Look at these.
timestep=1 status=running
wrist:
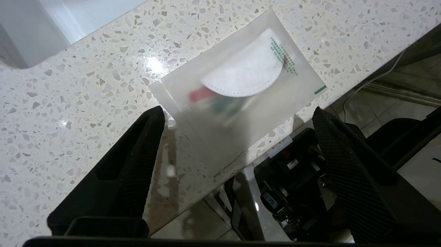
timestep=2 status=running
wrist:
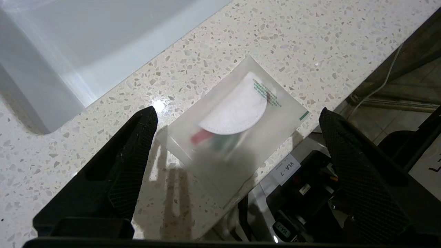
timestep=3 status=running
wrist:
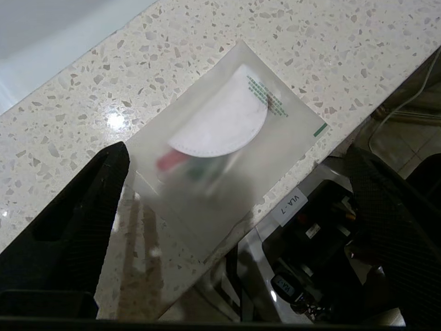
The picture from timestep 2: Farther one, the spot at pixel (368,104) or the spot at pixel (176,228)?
the spot at pixel (368,104)
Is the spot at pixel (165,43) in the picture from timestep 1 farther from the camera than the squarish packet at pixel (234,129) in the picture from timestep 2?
nope
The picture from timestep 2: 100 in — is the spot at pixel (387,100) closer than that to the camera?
yep
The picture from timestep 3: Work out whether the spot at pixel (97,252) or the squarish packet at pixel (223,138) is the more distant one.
the squarish packet at pixel (223,138)
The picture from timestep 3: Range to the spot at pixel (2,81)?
around 11 in
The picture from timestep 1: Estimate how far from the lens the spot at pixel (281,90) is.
around 6 in
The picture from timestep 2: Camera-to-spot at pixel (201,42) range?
around 7 in
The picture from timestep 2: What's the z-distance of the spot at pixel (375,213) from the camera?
around 3 in
